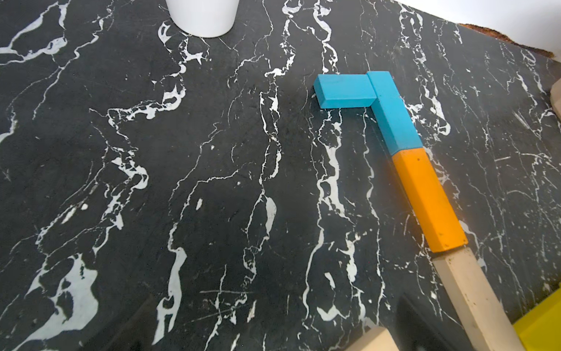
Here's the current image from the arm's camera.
For the spot at [97, 308] versus the giraffe near [427, 200], closer to the camera is the spot at [97, 308].
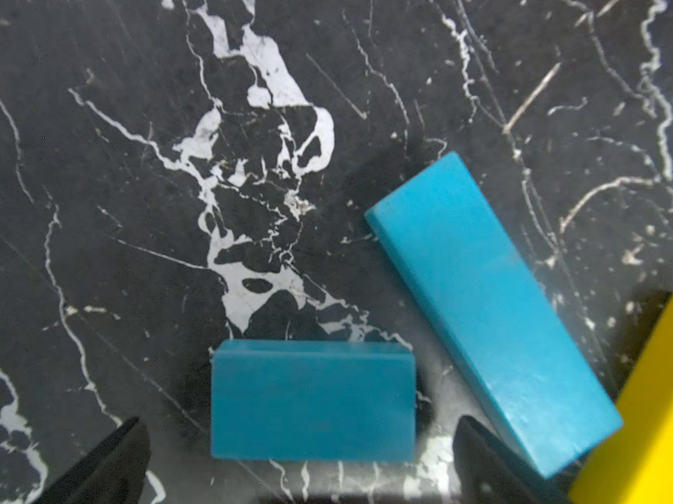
For the short teal block near [313, 400] versus the spot at [508, 3], closer to the camera is the short teal block near [313, 400].
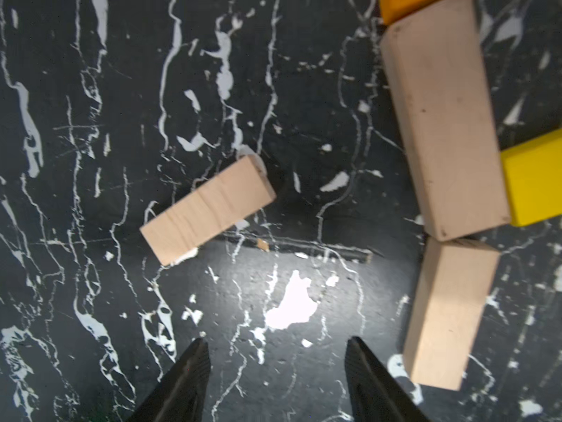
For the spot at [343, 147] versus the tan neck block near [444, 120], closer to the camera is the tan neck block near [444, 120].
